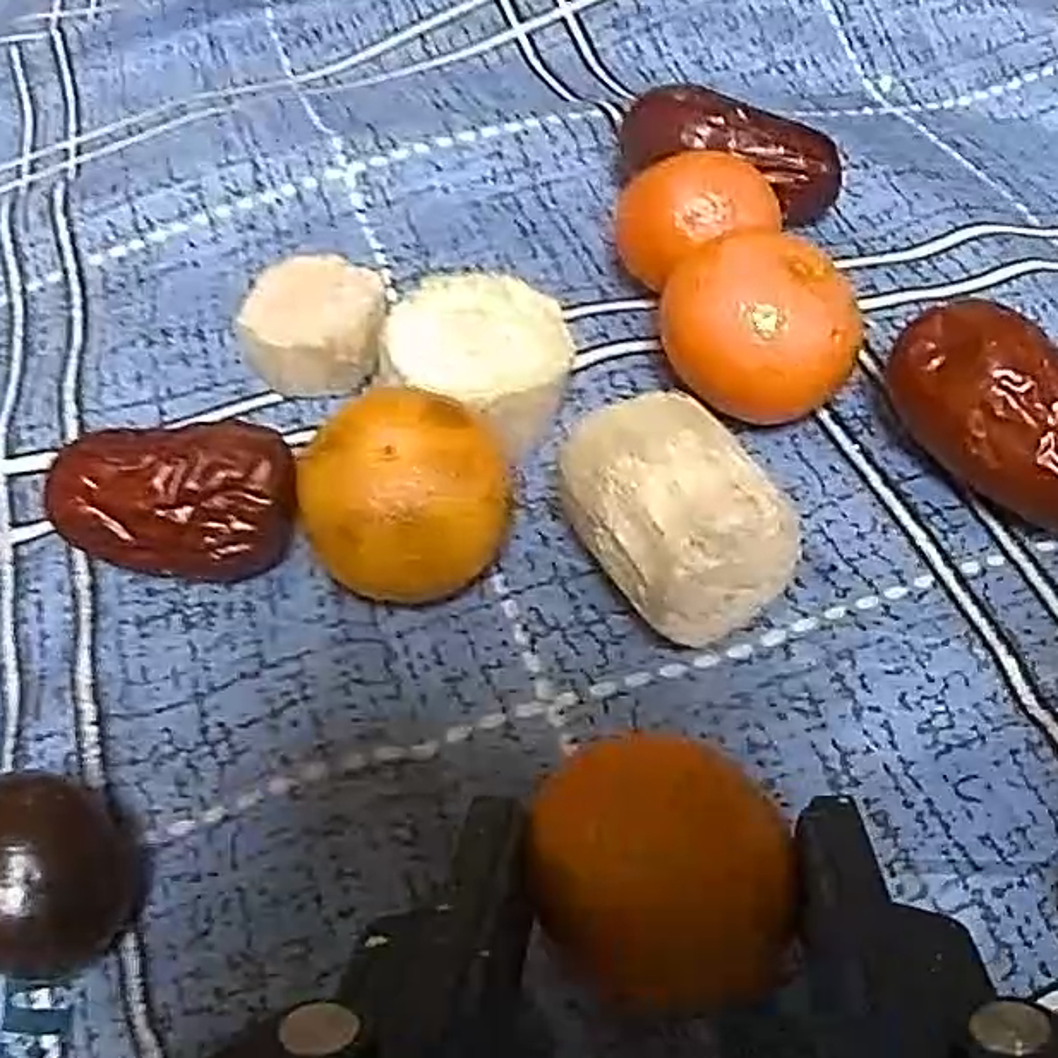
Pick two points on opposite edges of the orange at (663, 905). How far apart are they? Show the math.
True span ≈ 3.2 cm
Edges: (663, 731), (663, 1014)
Span in the image = 1014 − 731 = 283 px
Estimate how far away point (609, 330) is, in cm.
20.9
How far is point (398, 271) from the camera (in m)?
0.220
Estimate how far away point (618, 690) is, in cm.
15.5
